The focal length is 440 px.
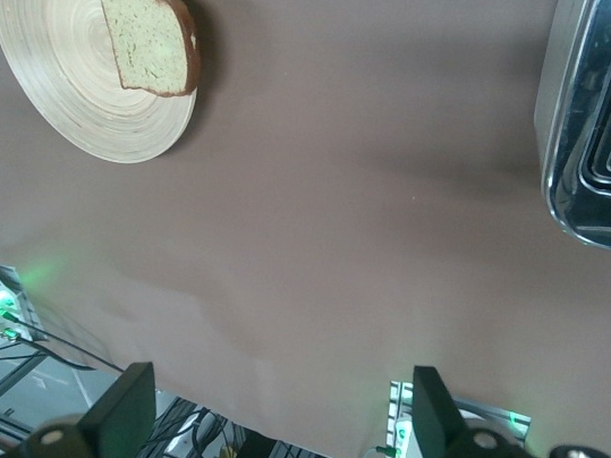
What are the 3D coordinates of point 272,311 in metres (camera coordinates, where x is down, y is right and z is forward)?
(0.130, -0.052, 0.701)

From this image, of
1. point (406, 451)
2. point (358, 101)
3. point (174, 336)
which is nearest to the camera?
point (358, 101)

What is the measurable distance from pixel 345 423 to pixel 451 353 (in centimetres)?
27.8

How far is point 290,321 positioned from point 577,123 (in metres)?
0.53

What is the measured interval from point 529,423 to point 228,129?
575mm

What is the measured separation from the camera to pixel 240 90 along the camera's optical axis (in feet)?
1.72

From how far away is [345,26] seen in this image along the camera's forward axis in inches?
17.33

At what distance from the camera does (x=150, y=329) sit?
0.87 m

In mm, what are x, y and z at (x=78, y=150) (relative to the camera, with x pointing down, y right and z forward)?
(-125, -357, 694)

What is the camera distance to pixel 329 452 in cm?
84.1

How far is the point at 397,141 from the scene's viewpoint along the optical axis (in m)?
0.48

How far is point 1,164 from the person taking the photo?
0.79 meters

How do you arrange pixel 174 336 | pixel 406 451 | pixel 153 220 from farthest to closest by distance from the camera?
1. pixel 174 336
2. pixel 153 220
3. pixel 406 451

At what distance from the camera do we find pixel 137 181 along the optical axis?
2.213 feet

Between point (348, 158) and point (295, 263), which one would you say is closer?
point (348, 158)

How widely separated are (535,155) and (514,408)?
37.3 centimetres

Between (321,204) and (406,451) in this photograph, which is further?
(406,451)

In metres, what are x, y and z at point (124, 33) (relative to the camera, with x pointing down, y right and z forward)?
(-0.226, -0.209, 0.502)

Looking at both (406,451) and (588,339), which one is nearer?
(588,339)

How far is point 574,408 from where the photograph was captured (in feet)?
1.85

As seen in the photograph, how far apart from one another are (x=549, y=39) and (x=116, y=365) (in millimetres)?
1019

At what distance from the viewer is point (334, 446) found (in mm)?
823

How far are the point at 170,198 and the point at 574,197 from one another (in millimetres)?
546
